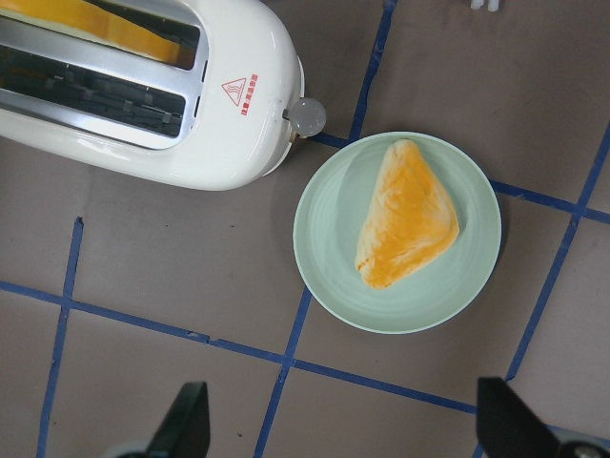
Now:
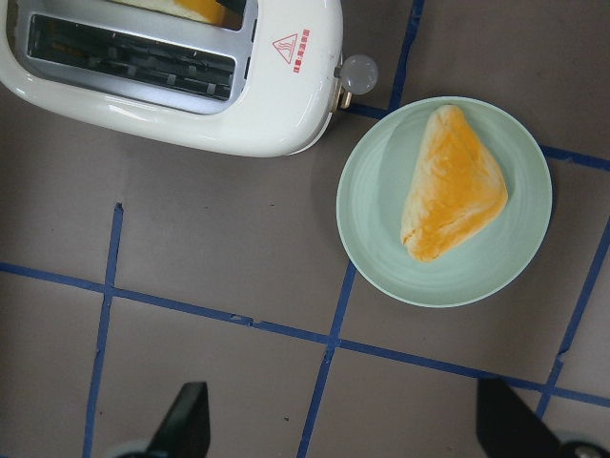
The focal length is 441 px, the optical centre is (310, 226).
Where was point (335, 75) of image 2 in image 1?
[284, 117]
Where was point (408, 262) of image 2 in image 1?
[362, 288]
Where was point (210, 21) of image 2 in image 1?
[162, 59]
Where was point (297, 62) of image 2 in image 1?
[245, 105]
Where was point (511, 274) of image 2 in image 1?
[460, 304]
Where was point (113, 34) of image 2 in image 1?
[67, 66]
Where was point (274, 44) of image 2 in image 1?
[224, 86]
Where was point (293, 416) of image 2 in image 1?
[246, 432]
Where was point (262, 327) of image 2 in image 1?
[218, 345]
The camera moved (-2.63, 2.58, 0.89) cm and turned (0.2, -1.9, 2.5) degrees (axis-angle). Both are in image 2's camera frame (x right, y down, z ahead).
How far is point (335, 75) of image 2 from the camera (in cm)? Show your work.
In image 1: (284, 117)
Lens distortion: small
Without the rotation = (284, 117) rotated by (-0.2, 1.9, -2.5) degrees = (294, 120)
Parallax in y = 120 - 75 = 45 px
Pixels from centre = 120 - 226 = -106 px
Depth = (focal length * move down - pixels from centre * move ahead) / parallax = (441 * 2.58 - (-106) * 0.89) / 45 = (1137.78 - (-94.34)) / 45 = 1232.12 / 45 = 27.4 cm
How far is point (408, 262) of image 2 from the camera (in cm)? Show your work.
In image 1: (362, 288)
Lens distortion: small
Without the rotation = (362, 288) rotated by (-0.2, 1.9, -2.5) degrees = (380, 287)
Parallax in x = 380 - 408 = -28 px
Pixels from centre = 380 - 310 = 70 px
Depth = (focal length * move right - pixels from centre * move ahead) / parallax = (441 * (-2.63) - 70 * 0.89) / (-28) = (-1159.83 - 62.3) / (-28) = -1222.13 / (-28) = 43.6 cm
